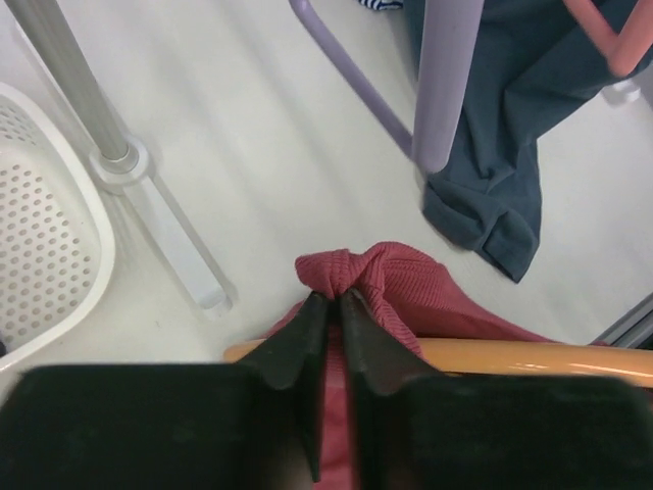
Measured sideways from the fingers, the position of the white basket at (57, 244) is 10.7 inches left.
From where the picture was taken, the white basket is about 15.2 inches away.
